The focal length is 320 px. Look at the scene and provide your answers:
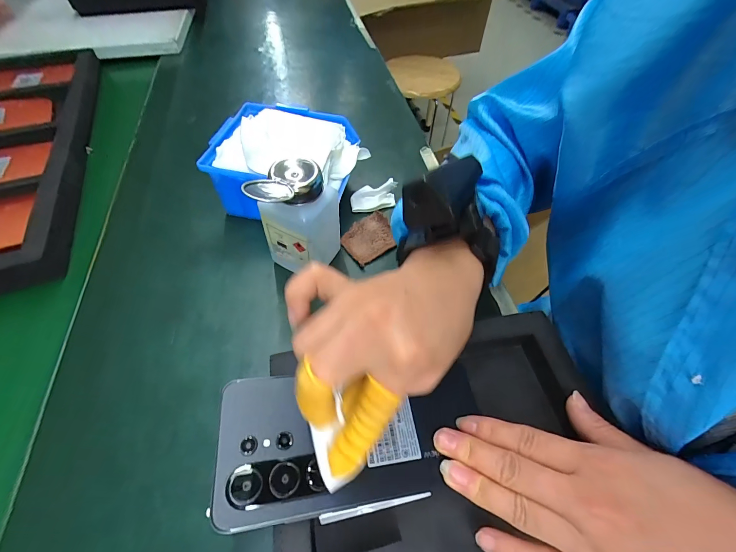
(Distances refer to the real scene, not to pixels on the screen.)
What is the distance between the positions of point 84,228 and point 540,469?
0.47 m

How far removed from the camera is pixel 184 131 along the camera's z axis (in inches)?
17.61

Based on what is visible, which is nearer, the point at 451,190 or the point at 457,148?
the point at 451,190

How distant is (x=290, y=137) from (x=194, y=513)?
381 millimetres

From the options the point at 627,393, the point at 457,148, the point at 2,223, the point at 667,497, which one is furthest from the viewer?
the point at 2,223

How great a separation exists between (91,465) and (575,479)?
29.0 cm

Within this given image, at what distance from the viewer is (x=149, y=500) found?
0.20 m

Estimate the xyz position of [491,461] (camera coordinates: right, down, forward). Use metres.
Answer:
(0.073, 0.110, 0.189)

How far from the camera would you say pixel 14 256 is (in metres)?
0.29

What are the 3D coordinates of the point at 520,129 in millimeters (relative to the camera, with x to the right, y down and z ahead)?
(119, -115, 251)

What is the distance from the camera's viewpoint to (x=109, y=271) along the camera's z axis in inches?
11.86

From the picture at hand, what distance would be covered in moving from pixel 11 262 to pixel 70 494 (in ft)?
0.72

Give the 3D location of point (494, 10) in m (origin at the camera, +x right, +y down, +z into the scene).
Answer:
(0.711, -1.486, 1.795)

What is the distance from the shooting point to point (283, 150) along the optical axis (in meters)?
0.42

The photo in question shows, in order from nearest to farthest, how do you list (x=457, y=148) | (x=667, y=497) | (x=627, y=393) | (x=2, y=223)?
(x=667, y=497) → (x=627, y=393) → (x=457, y=148) → (x=2, y=223)

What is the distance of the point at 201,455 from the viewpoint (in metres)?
0.21

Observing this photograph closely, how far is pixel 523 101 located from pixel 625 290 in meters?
0.17

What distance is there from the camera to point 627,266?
0.18 meters

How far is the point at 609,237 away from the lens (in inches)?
8.17

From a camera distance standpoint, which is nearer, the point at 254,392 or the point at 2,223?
the point at 254,392

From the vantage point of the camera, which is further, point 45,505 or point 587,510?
point 45,505

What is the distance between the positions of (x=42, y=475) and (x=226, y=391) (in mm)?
132

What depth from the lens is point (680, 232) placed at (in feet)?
0.55
